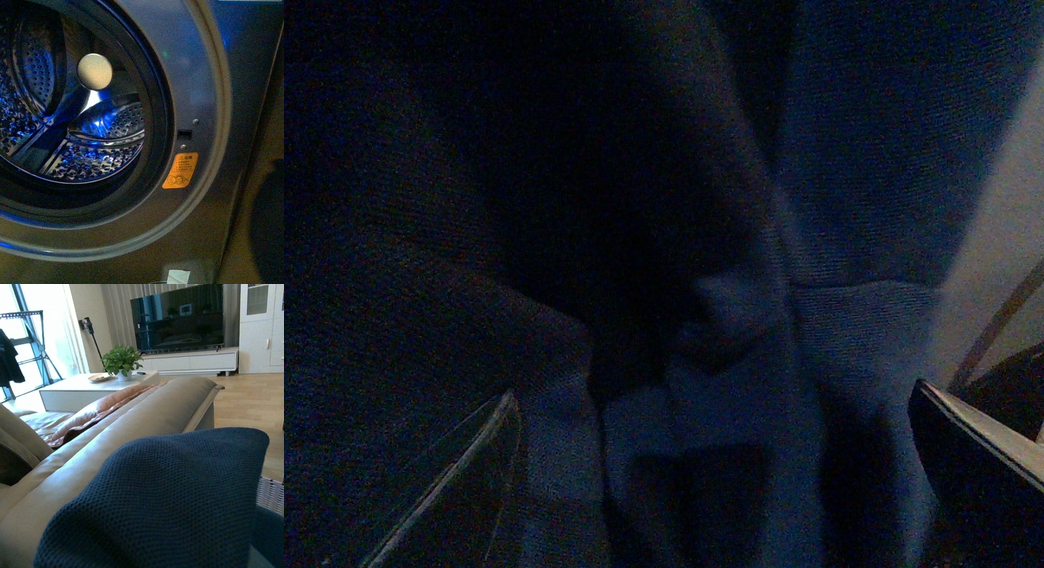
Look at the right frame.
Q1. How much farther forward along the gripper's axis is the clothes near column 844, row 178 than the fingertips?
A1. Approx. 1.8 cm.

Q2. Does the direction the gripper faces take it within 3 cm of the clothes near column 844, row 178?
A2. no

